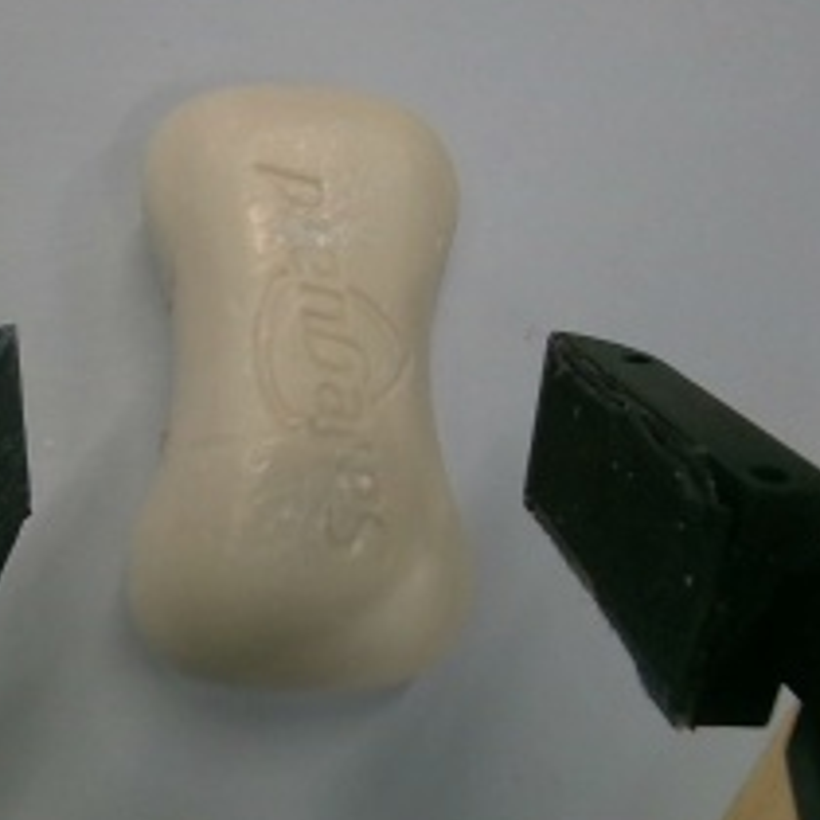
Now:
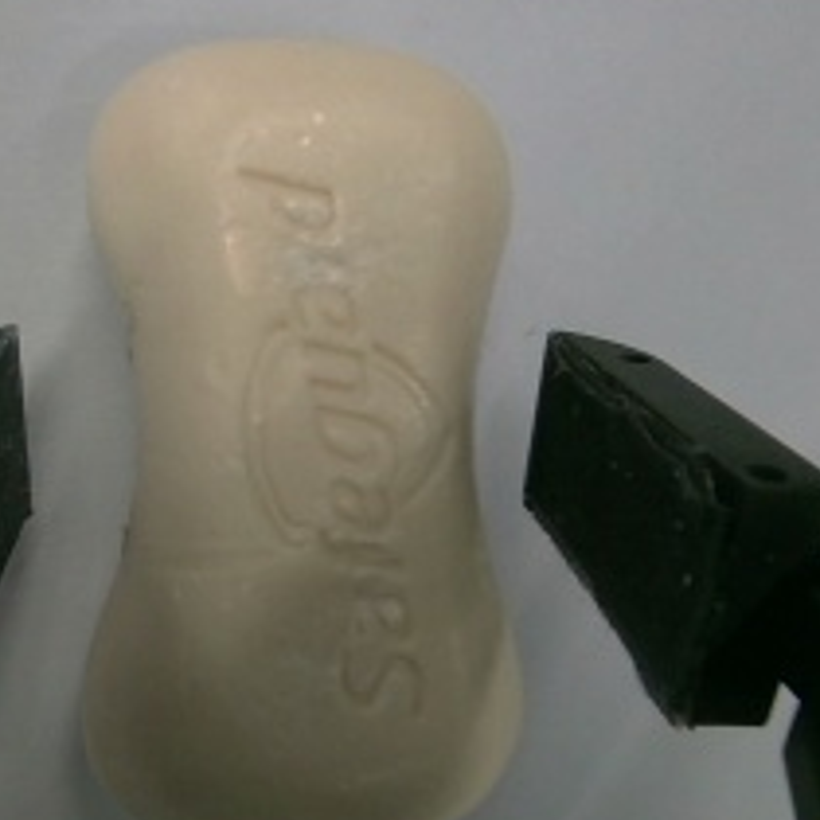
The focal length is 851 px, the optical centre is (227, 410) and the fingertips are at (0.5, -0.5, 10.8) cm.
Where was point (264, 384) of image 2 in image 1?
[271, 314]
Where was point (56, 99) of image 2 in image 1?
[116, 132]
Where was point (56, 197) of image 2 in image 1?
[114, 204]
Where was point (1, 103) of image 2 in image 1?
[74, 134]
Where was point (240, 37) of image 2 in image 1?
[256, 89]
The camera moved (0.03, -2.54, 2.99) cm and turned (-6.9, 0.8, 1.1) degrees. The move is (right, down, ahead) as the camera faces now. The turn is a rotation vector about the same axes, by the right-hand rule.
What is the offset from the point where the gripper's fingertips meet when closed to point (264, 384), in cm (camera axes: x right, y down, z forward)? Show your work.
Same point in image 1: (271, 314)
Lens distortion: small
Without the rotation = (271, 314) rotated by (6.9, -0.8, -1.1) degrees = (257, 208)
Disparity in y = 208 - 384 = -176 px
Pixels from centre = 208 - 410 = -202 px
Depth = (focal length × move down - pixels from centre × move ahead) / disparity = (851 × (-2.54) - (-202) × 2.99) / (-176) = (-2161.54 - (-603.98)) / (-176) = -1557.56 / (-176) = 8.8 cm
Right of the camera = (x - centre x) × depth / focal length = (264 - 227) × 8.8 / 851 = 0.4 cm
Down from the camera = (y - centre y) × depth / focal length = (384 - 410) × 8.8 / 851 = -0.3 cm
From the fingertips = (right, down, depth) - fingertips = (0.4, -0.3, 8.8) - (0.5, -0.5, 10.8) = (-0.1, 0.2, -2.0) cm
Between the fingers? yes
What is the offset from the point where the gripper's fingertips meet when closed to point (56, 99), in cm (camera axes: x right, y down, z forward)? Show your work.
Same point in image 1: (116, 132)
Lens distortion: small
Without the rotation = (116, 132) rotated by (6.9, -0.8, -1.1) degrees = (92, 15)
Disparity in y = 15 - 99 = -84 px
Pixels from centre = 15 - 410 = -395 px
Depth = (focal length × move down - pixels from centre × move ahead) / disparity = (851 × (-2.54) - (-395) × 2.99) / (-84) = (-2161.54 - (-1181.05)) / (-84) = -980.49 / (-84) = 11.7 cm
Right of the camera = (x - centre x) × depth / focal length = (56 - 227) × 11.7 / 851 = -2.4 cm
Down from the camera = (y - centre y) × depth / focal length = (99 - 410) × 11.7 / 851 = -4.3 cm
From the fingertips = (right, down, depth) - fingertips = (-2.4, -4.3, 11.7) - (0.5, -0.5, 10.8) = (-2.9, -3.8, 0.9) cm
Between the fingers? no
